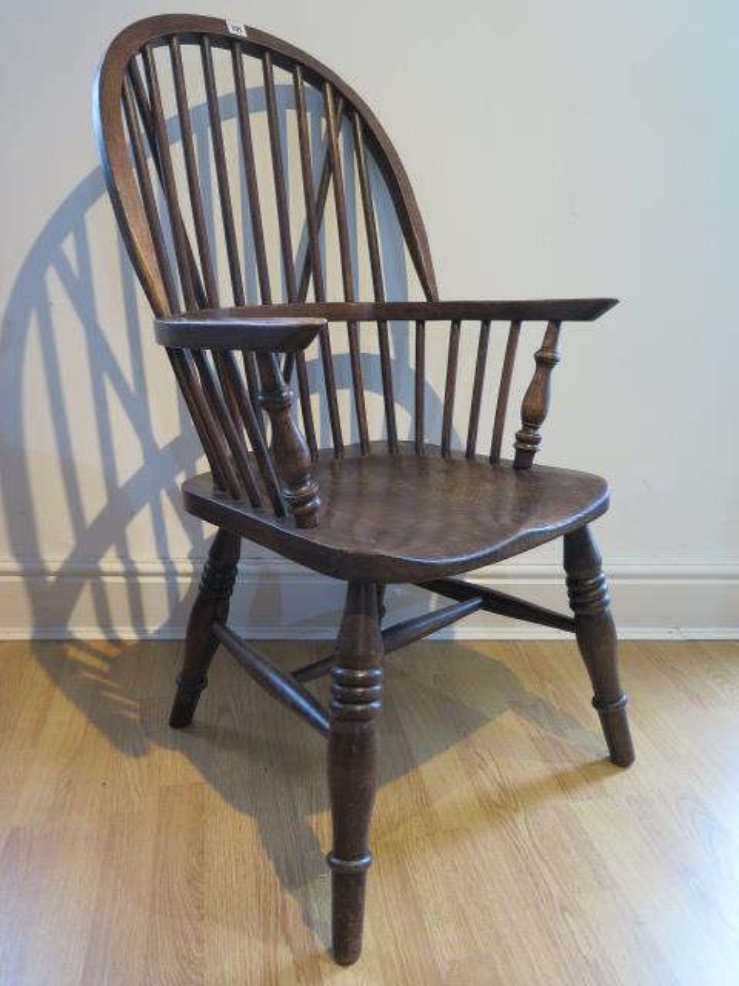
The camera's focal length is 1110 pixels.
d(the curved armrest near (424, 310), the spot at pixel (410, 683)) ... 0.61 metres
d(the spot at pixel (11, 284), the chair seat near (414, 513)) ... 0.81 metres
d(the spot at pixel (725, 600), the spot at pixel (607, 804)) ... 0.60 metres
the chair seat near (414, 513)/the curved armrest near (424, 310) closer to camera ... the chair seat
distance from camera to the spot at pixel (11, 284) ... 1.74 metres
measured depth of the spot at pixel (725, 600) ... 1.97 metres
